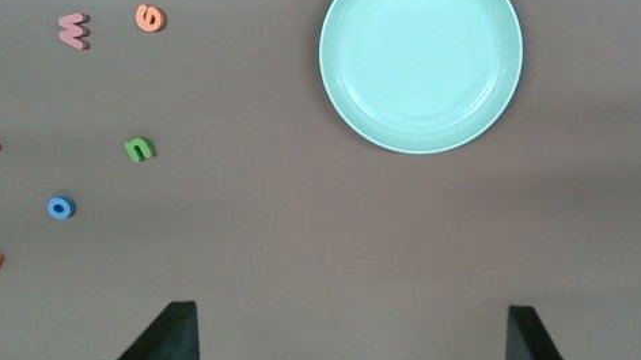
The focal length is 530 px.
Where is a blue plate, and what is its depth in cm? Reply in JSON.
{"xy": [420, 45], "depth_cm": 53.1}
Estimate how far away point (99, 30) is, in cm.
53.4
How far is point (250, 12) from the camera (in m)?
0.53
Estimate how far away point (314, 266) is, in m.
0.60
